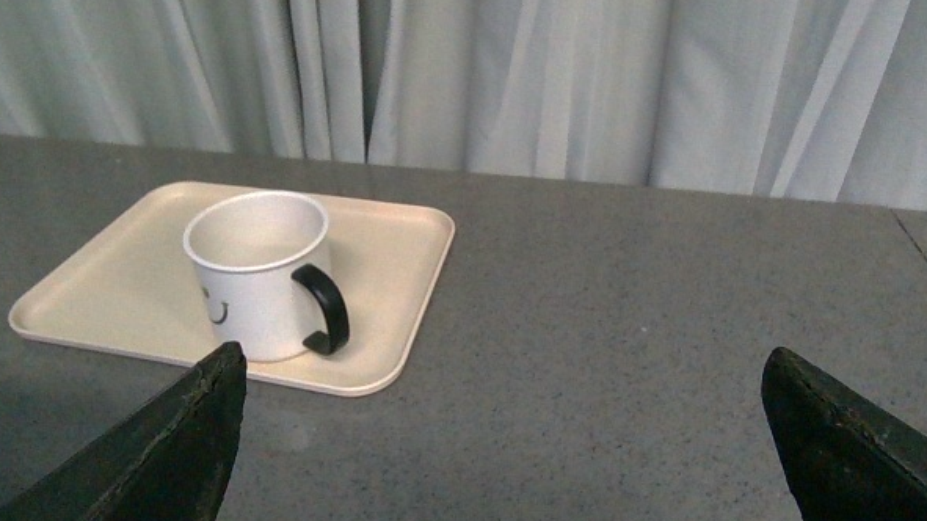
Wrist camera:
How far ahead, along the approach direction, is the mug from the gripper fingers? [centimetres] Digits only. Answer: 31.4
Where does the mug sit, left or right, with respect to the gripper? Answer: left
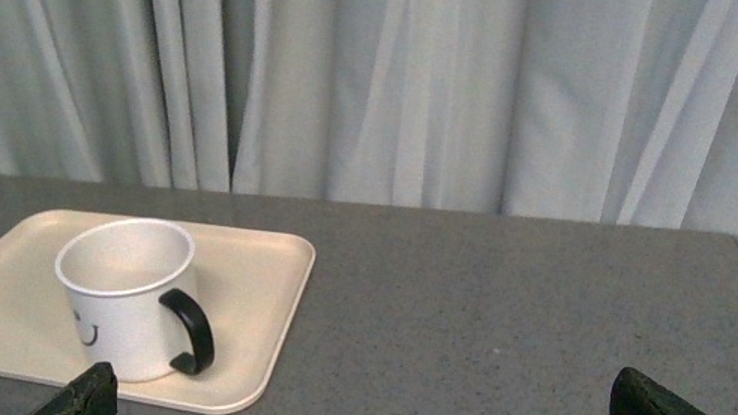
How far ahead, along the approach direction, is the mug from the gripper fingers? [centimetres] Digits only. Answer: 31.5
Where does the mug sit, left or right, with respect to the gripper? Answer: left
